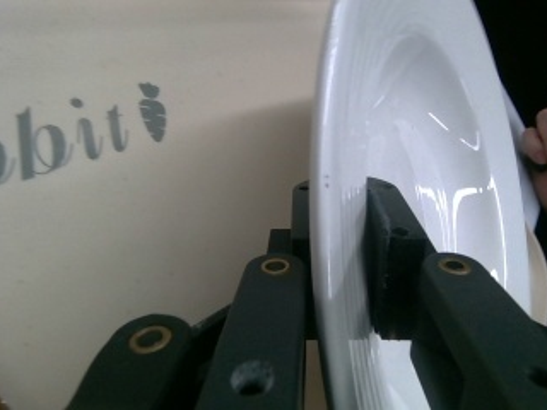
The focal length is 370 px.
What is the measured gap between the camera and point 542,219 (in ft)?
1.26

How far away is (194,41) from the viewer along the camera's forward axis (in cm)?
14.0

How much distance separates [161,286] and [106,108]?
54 mm

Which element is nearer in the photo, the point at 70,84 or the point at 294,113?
the point at 70,84

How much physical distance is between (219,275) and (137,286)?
2.5 cm

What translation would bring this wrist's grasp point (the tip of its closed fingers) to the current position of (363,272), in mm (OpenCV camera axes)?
(2, 14, -25)

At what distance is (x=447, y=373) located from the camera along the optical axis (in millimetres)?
62

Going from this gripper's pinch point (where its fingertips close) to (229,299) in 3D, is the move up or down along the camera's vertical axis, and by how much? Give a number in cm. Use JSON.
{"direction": "down", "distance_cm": 2.7}

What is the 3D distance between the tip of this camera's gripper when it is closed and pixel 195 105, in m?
0.06

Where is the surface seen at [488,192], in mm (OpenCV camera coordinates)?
(117, -7, 192)

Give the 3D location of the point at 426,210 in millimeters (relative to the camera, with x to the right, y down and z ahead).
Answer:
(79, 3, 185)

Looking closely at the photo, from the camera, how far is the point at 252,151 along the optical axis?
14.2cm

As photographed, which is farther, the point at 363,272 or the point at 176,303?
the point at 176,303

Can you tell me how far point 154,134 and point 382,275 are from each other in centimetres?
8.1

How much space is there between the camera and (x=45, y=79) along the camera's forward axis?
0.10 m

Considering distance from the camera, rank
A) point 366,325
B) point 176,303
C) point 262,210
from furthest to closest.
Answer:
point 262,210, point 176,303, point 366,325

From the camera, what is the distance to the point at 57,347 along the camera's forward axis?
0.284 ft

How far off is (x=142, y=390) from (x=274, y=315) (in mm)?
22

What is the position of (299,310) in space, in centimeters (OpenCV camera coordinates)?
(0.5, 1.8, 6.4)

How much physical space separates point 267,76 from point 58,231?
10.3cm

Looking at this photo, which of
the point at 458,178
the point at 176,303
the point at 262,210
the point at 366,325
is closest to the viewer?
the point at 366,325

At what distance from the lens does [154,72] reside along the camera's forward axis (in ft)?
0.41

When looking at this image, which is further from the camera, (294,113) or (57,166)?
(294,113)

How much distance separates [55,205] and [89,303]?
25mm

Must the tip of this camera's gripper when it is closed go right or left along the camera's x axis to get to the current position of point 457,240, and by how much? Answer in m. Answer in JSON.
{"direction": "right", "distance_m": 0.078}

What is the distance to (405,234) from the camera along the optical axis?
0.257 feet

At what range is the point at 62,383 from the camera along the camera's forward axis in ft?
0.28
